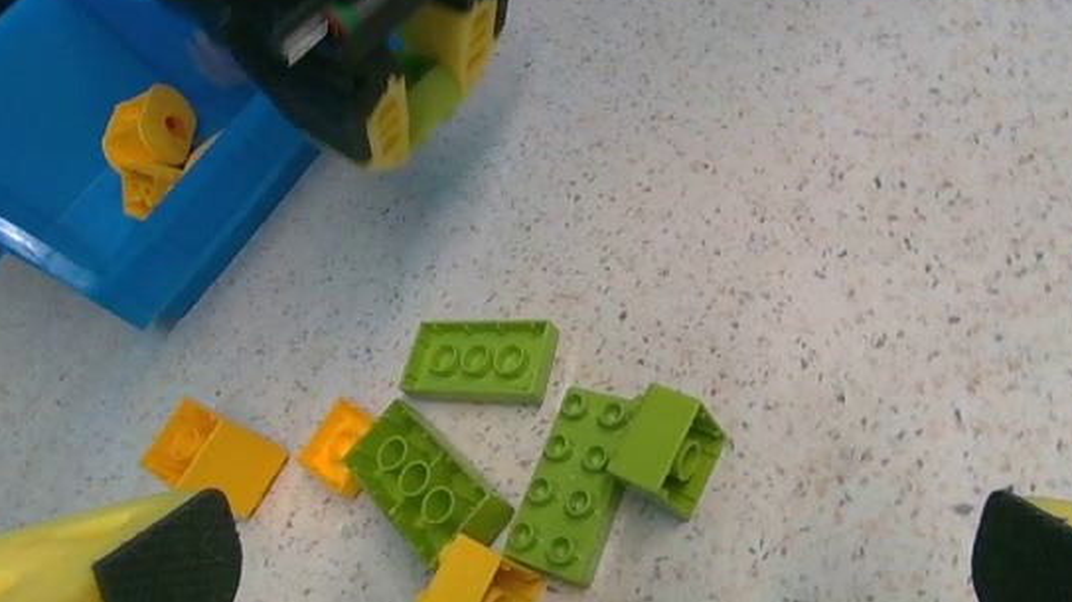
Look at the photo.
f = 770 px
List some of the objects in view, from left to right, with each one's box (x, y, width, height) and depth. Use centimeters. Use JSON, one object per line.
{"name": "orange toy brick", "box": [118, 164, 66, 57], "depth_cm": 48.4}
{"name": "orange toy brick", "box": [140, 399, 148, 120], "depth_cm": 30.6}
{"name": "orange toy brick", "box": [298, 399, 77, 100], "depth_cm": 31.3}

